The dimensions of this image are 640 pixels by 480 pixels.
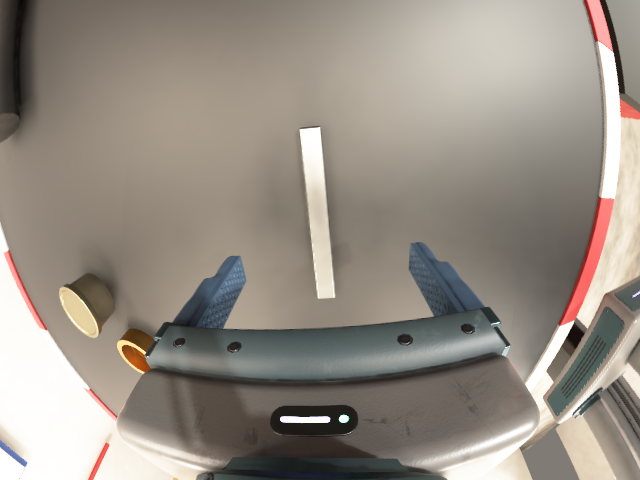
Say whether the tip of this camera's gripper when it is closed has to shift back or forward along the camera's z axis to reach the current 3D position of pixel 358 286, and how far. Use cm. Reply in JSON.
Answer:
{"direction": "forward", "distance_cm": 8.4}

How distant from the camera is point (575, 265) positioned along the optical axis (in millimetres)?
236

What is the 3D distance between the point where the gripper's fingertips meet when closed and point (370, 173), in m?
0.09

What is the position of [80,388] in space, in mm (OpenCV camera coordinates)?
(-3141, 1948, 1810)

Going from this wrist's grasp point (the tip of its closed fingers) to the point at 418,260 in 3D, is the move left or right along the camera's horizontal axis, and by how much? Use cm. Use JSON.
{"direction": "right", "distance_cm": 5.4}

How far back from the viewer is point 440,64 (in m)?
0.16

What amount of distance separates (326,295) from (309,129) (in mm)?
153

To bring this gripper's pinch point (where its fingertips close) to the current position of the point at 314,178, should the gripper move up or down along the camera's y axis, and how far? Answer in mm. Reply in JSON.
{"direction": "up", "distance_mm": 65}

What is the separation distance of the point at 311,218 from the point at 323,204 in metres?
0.02

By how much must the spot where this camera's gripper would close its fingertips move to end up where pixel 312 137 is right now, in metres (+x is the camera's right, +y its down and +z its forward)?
(-0.009, -0.095, 0.023)

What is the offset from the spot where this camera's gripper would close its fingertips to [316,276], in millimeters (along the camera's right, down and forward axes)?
(-7, 19, 72)

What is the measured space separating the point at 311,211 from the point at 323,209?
0.033 feet

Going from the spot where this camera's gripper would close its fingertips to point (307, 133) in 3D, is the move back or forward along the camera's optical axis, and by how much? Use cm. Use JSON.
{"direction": "forward", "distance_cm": 2.2}

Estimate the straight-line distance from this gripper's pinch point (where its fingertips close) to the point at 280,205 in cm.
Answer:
8.0

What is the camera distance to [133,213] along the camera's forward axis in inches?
8.71

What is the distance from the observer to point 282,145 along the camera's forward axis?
197mm

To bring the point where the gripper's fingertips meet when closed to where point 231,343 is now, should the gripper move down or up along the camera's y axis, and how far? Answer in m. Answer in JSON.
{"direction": "down", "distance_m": 0.017}

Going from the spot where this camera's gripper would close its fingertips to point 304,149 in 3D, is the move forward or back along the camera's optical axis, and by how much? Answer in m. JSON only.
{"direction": "forward", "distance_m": 0.027}

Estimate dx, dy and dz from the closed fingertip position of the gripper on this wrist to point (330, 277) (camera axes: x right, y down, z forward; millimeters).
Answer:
(6, 20, 72)

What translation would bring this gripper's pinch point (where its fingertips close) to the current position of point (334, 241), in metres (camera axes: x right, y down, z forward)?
(0.010, -0.014, 0.066)
